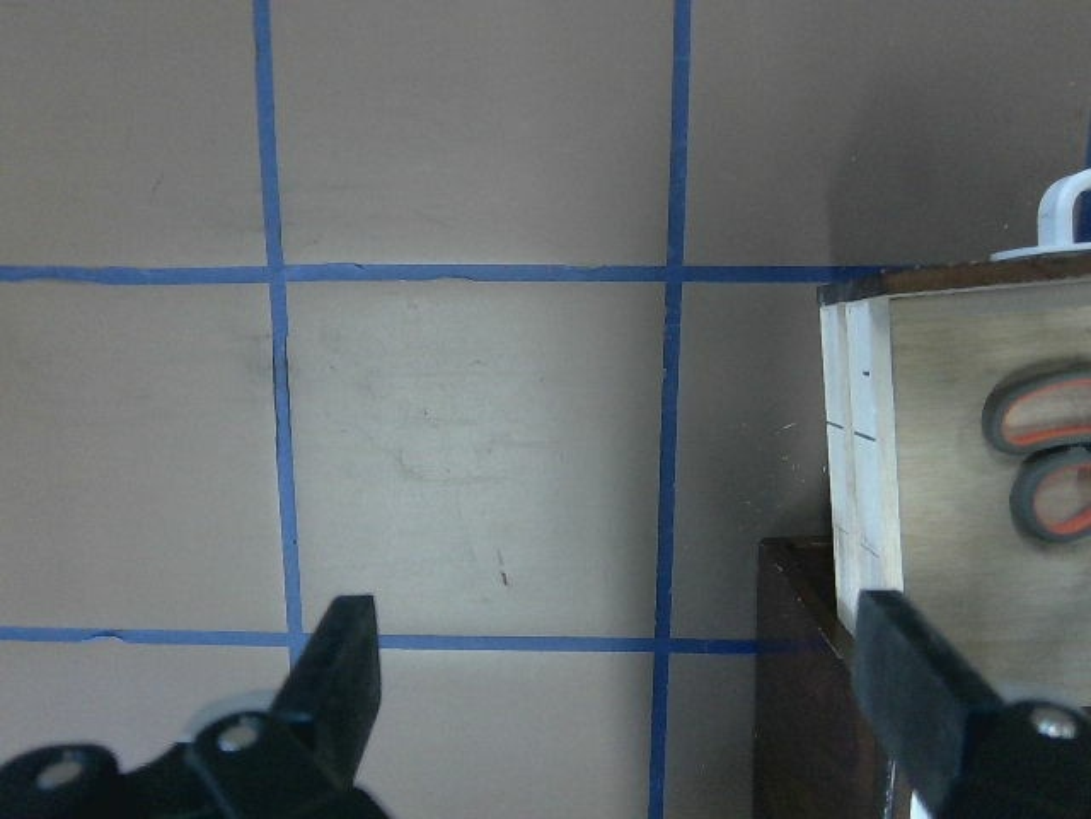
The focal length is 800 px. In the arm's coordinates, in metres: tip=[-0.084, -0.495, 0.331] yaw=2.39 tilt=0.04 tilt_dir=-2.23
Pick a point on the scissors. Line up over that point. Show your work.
Scissors: pixel (1035, 417)
Going straight down, the gripper lands at: (593, 381)
Error right in the image: about 0.202 m
Error up in the image: about -0.003 m
Image right, in the arm's axes = (cos(yaw), sin(yaw)) = (cos(2.39), sin(2.39)) = (-0.731, 0.683)
Image up, in the arm's axes = (-sin(yaw), cos(yaw)) = (-0.683, -0.731)
Move = error right * image right + error up * image up = 0.202 * (-0.731, 0.683) + (-0.003) * (-0.683, -0.731) = (-0.146, 0.140) m
Goal = tip + move = (-0.084, -0.495) + (-0.146, 0.140) = (-0.230, -0.355) m
Distance to move = sqrt((-0.146)^2 + 0.140^2) = 0.202 m
Already lined up (within 0.02 m)? 0.202 >= 0.02, so no
